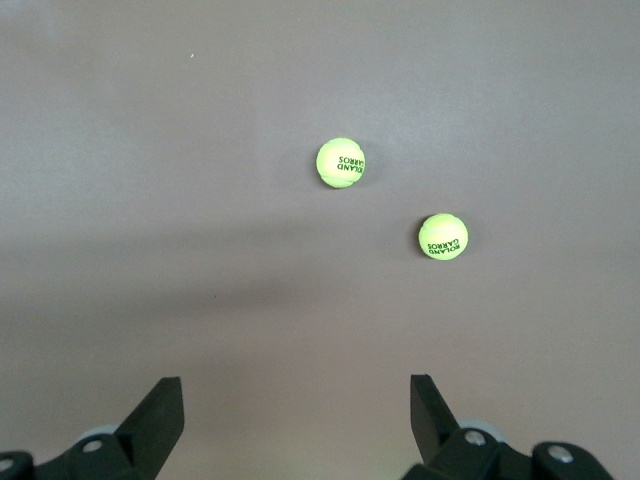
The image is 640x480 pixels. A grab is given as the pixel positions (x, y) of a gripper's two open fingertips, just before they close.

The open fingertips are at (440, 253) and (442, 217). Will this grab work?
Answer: No

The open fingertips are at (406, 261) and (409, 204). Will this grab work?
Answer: No

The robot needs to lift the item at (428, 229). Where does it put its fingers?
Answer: [[425, 261], [458, 210]]

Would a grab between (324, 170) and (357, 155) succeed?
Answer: No

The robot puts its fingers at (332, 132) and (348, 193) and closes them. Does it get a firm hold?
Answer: Yes

